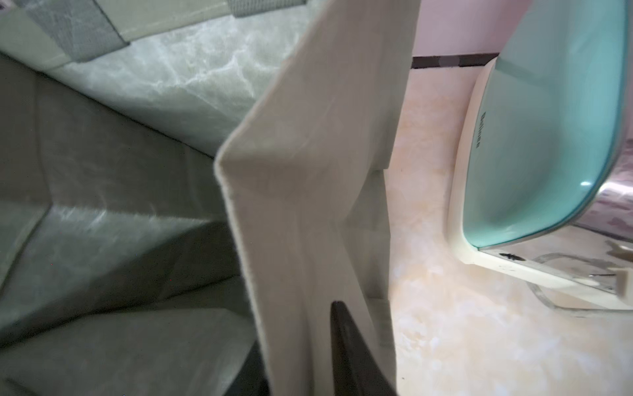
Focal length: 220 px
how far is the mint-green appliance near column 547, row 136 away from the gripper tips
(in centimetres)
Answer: 19.9 centimeters
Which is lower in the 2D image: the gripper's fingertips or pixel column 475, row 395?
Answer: pixel column 475, row 395
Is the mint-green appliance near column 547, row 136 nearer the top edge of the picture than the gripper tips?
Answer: yes
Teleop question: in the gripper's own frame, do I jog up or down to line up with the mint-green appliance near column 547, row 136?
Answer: up
